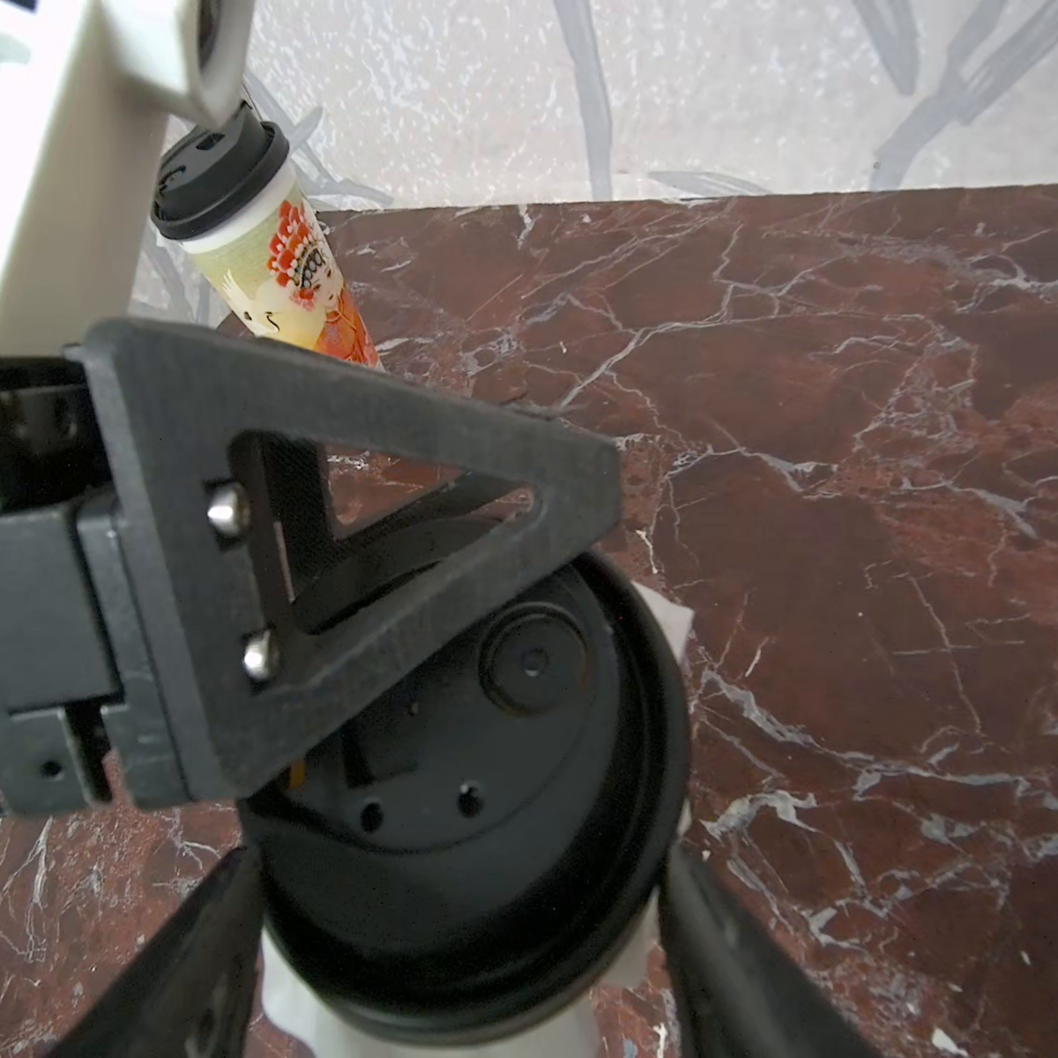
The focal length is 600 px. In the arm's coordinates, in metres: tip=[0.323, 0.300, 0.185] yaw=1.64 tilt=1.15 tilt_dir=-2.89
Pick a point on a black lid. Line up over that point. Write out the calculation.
Black lid: at (480, 823)
Where the gripper would land: (458, 872)
Offset right in the picture ≈ 0.004 m
Offset up in the picture ≈ 0.006 m
Picture right, in the arm's axes = (cos(yaw), sin(yaw)) = (cos(1.64), sin(1.64)) = (-0.069, 0.998)
Picture up, in the arm's axes = (-sin(yaw), cos(yaw)) = (-0.998, -0.069)
Move = offset right · picture right + offset up · picture up = 0.004 · (-0.069, 0.998) + 0.006 · (-0.998, -0.069) = (-0.006, 0.004) m
Target = tip + move = (0.323, 0.300) + (-0.006, 0.004) = (0.317, 0.304) m
Length of the move = √((-0.006)² + 0.004²) = 0.007 m
Lined up before the move (within 0.02 m)? 0.007 < 0.02, so yes
